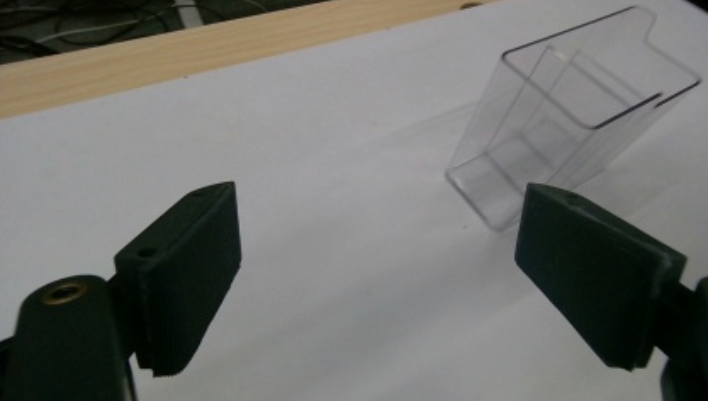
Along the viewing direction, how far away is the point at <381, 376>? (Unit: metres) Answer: 0.197 m.
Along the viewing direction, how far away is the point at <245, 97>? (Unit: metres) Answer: 0.303 m.
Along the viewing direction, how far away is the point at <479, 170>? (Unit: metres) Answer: 0.245 m.
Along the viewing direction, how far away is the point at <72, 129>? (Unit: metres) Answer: 0.269 m.
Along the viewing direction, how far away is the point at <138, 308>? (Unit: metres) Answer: 0.069 m.
